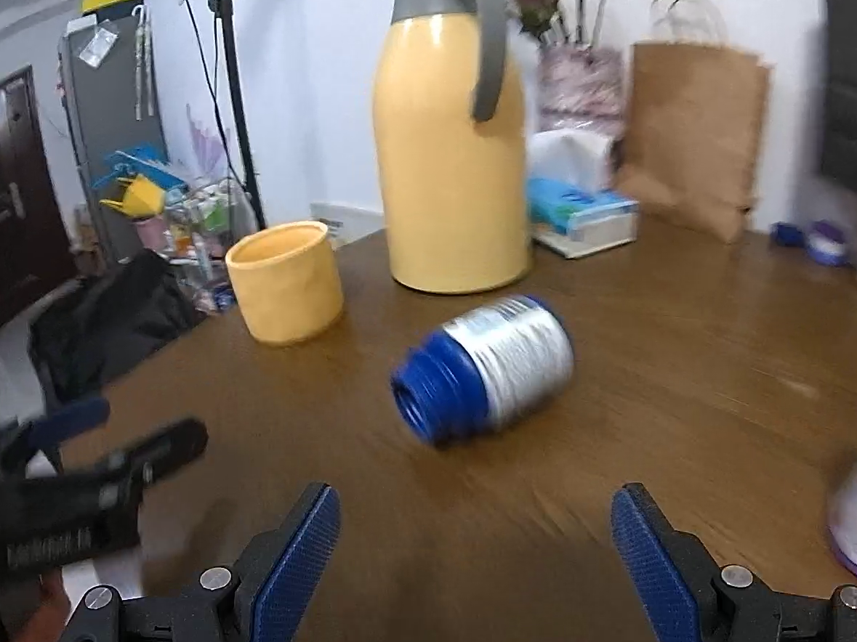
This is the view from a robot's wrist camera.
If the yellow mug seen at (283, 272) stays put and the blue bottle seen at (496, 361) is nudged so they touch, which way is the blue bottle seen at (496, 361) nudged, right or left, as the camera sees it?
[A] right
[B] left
B
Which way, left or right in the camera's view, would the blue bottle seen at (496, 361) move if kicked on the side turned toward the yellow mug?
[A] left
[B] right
B
